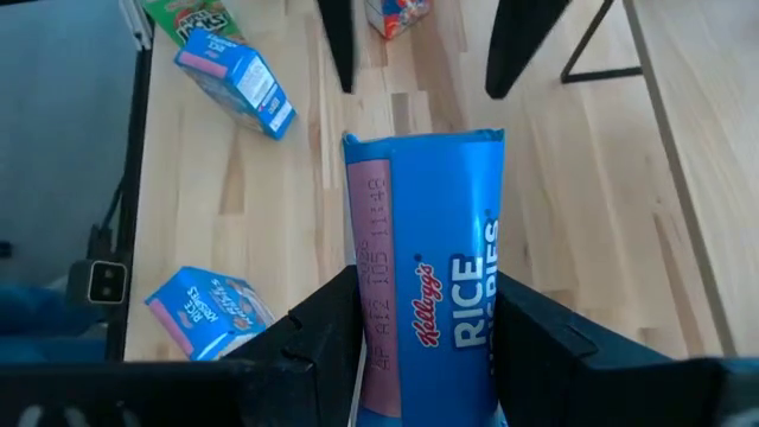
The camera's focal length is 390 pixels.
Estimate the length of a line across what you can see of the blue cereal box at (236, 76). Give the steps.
Actual size ≈ 13.2 cm
Edge pixels: (190, 34), (288, 124)
Size in the image = √((288 - 190)² + (124 - 34)²) = 133 px
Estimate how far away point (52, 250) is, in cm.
141.0
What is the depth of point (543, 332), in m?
0.067
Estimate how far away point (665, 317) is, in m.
0.383
